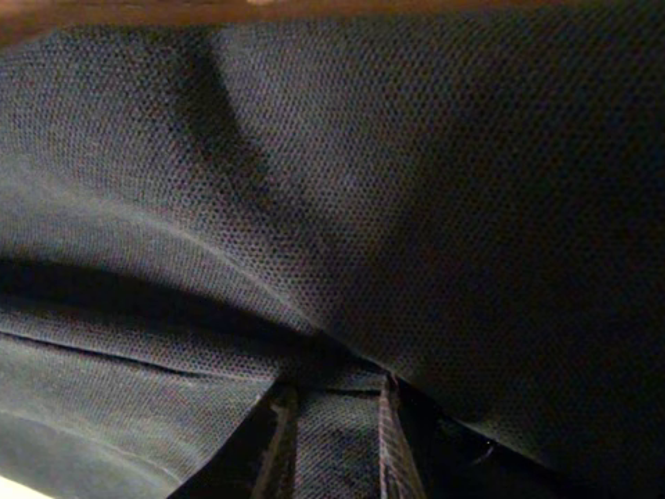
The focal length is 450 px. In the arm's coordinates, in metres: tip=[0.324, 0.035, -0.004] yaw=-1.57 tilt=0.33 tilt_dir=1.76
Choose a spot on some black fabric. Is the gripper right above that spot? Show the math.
Black fabric: pixel (448, 191)
Where the gripper would land: (339, 412)
Error right in the image ≈ 0.016 m
Error up in the image ≈ 0.050 m
Image right, in the arm's axes = (cos(yaw), sin(yaw)) = (cos(-1.57), sin(-1.57)) = (0.001, -1.000)
Image up, in the arm's axes = (-sin(yaw), cos(yaw)) = (1.000, 0.001)
Move = error right * image right + error up * image up = 0.016 * (0.001, -1.000) + 0.050 * (1.000, 0.001) = (0.050, -0.016) m
New position = tip + move = (0.324, 0.035) + (0.050, -0.016) = (0.374, 0.019) m
Length of the move = sqrt(0.050^2 + (-0.016)^2) = 0.052 m
Lined up (within 0.02 m)? 0.052 >= 0.02, so no
